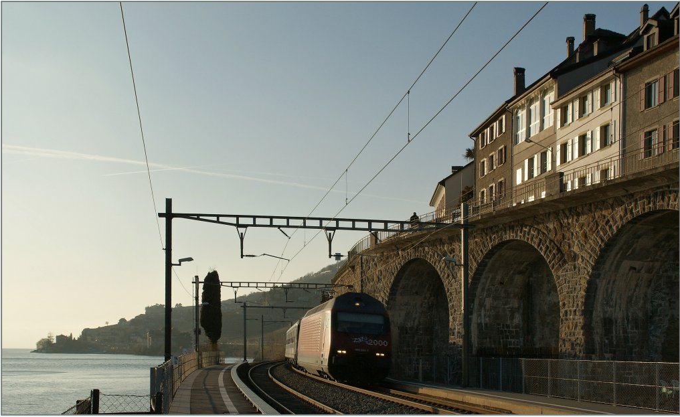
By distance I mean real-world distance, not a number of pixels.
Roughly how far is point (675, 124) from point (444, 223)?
35.6 feet

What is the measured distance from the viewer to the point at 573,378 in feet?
75.0

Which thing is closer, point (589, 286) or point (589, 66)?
point (589, 286)

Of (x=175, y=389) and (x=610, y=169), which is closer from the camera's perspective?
(x=175, y=389)

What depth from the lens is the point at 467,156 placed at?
69675 mm

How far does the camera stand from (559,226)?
91.2 ft

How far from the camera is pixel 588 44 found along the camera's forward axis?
4573 cm

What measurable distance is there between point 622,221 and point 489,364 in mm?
7803

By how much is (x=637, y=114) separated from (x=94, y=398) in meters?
28.3

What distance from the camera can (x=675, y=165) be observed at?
68.9 ft

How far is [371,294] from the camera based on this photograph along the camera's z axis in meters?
48.8

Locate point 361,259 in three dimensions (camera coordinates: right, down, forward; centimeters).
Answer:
(146, 352, 5213)

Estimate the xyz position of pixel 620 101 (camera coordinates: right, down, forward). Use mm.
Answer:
(13652, -5219, 36704)

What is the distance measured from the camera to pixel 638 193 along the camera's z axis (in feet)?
76.9

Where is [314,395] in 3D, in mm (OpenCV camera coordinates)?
(-827, 5996, 24191)

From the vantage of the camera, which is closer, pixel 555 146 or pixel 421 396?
pixel 421 396

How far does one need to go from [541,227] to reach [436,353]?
1697 centimetres

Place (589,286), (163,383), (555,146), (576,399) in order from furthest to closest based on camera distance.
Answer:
(555,146), (589,286), (576,399), (163,383)

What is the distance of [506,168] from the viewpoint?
4915cm

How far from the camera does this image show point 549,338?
33713mm

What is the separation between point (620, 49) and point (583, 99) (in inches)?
147

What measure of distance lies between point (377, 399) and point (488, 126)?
1393 inches

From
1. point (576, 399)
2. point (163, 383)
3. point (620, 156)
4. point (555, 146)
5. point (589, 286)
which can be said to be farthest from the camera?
point (555, 146)
